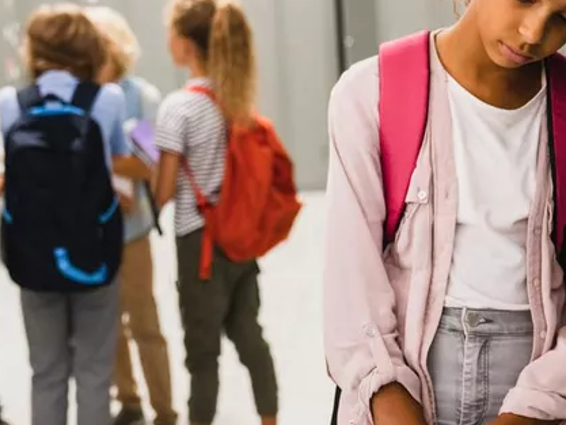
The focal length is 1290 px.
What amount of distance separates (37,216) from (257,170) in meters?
0.65

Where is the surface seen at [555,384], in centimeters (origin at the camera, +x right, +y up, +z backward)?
(34, -22, -164)

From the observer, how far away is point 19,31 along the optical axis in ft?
26.7

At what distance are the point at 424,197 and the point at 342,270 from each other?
0.14m

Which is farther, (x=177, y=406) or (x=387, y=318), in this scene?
(x=177, y=406)

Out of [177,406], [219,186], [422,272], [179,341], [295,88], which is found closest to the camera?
[422,272]

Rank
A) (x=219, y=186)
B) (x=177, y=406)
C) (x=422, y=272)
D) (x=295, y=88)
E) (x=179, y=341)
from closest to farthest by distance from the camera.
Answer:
(x=422, y=272)
(x=219, y=186)
(x=177, y=406)
(x=179, y=341)
(x=295, y=88)

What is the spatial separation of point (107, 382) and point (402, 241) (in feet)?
7.02

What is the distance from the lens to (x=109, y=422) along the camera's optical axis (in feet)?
12.3

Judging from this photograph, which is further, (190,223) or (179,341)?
(179,341)

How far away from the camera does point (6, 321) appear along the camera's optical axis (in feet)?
19.8

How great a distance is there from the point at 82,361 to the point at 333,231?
6.86ft

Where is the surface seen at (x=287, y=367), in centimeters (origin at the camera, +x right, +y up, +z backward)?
(2, -62, -521)

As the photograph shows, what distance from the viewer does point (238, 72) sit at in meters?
3.73

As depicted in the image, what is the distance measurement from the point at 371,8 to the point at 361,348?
6.60 meters

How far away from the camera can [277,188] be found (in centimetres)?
385

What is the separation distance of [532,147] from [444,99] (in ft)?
0.43

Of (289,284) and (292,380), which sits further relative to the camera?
(289,284)

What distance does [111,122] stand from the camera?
144 inches

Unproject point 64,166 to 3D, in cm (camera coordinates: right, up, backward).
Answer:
(-59, 12, -346)

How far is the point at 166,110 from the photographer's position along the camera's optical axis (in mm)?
3750

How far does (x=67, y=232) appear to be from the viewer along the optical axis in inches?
137

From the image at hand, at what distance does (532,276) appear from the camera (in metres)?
1.68
